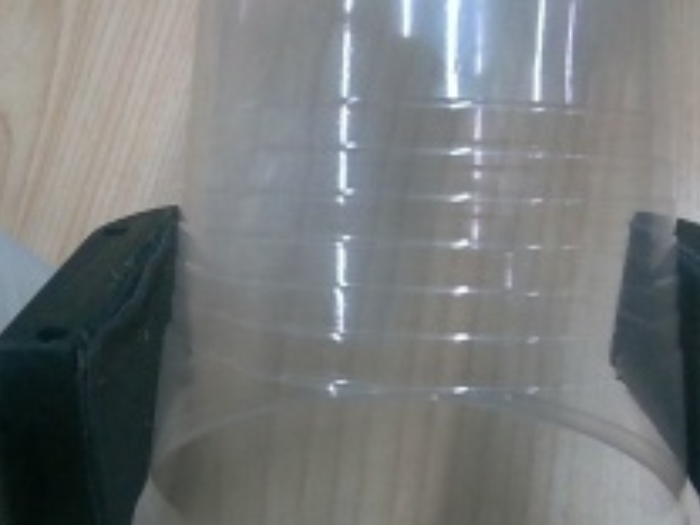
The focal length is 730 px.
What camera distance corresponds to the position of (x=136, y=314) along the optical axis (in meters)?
0.082

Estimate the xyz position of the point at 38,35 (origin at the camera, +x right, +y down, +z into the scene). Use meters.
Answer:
(-0.097, -0.071, 0.222)

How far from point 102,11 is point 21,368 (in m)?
0.181

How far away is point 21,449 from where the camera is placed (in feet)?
0.234

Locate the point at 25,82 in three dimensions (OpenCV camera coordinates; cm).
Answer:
(-9.8, -5.4, 21.6)

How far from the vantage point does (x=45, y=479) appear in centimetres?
7.2

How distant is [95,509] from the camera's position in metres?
0.073

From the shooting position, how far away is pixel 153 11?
0.714ft

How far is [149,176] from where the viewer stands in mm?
197

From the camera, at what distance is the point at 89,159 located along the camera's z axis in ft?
0.665

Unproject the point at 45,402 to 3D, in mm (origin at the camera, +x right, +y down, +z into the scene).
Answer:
(-29, 13, 70)

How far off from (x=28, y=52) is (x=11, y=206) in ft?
0.173

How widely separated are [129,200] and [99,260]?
0.112 meters

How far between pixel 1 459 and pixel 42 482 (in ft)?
0.036

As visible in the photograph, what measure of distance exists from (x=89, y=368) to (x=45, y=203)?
0.145 meters

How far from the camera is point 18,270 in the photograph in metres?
0.127

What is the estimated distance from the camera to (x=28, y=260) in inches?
5.14
